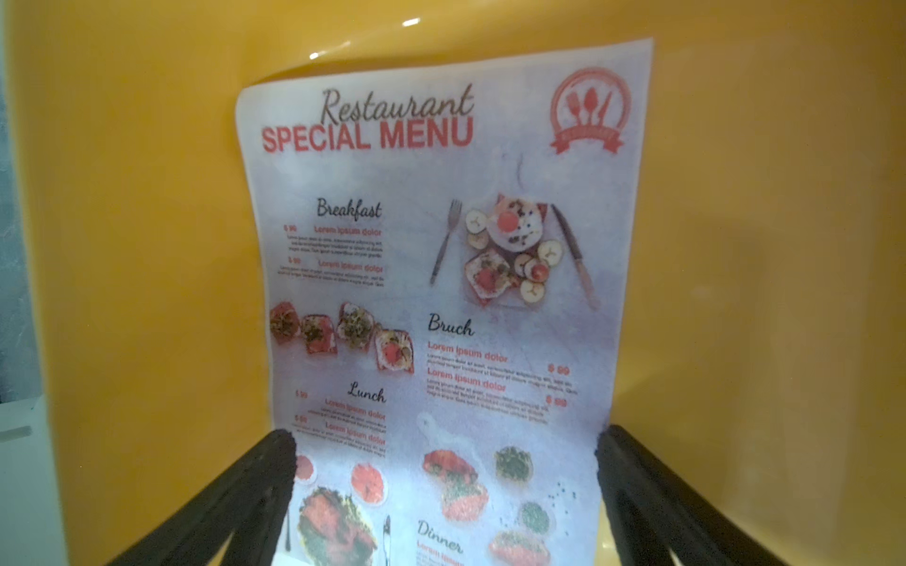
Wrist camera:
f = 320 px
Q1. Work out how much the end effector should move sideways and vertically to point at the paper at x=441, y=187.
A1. left by 0 cm, up by 7 cm

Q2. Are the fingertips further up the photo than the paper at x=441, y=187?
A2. no

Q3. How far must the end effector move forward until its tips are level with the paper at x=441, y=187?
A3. 4 cm

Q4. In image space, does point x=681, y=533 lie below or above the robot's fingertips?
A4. below

